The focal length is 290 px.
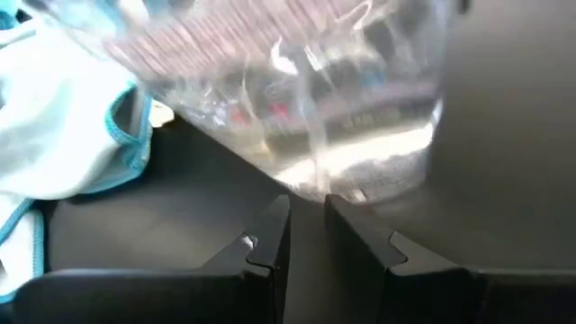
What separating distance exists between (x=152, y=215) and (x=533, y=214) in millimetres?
197

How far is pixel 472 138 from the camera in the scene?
132 millimetres

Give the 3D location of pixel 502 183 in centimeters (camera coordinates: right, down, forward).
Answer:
(9.1, 1.0, 12.1)

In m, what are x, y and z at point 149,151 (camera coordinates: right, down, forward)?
(-0.097, -0.006, 0.208)

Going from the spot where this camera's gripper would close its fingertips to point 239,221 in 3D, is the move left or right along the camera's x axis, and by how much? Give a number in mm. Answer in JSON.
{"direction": "left", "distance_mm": 36}

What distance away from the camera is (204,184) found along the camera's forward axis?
180mm

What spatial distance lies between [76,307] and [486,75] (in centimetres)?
17.0

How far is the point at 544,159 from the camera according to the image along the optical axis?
0.119 meters

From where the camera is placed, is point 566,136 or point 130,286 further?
point 566,136

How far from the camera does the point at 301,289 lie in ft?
0.450

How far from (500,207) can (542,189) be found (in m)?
0.016

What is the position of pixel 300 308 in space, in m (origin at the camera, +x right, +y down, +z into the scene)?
(0.006, 0.068, 0.134)

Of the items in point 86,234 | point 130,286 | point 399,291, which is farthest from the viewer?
point 86,234

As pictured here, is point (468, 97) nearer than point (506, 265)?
No

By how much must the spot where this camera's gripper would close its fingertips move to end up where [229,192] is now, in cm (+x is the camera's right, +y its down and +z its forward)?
(-4.3, 0.0, 6.2)

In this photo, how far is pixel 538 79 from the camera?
130 millimetres

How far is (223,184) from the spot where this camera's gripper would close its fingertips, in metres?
0.081

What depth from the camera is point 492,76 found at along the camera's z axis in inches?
5.41

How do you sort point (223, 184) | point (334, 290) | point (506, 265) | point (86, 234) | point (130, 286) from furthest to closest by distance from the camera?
point (86, 234), point (223, 184), point (334, 290), point (506, 265), point (130, 286)

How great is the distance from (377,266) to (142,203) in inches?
6.93

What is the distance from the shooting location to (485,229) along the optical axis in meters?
0.118

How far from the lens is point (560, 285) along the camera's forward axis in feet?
0.115

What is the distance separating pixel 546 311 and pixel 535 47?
14.7 cm

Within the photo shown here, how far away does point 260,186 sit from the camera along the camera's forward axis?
0.541ft

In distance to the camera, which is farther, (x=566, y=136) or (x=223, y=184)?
(x=223, y=184)

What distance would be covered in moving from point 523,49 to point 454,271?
147 mm

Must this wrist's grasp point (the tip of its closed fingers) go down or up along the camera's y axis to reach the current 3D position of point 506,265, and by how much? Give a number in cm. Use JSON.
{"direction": "down", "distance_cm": 2.2}
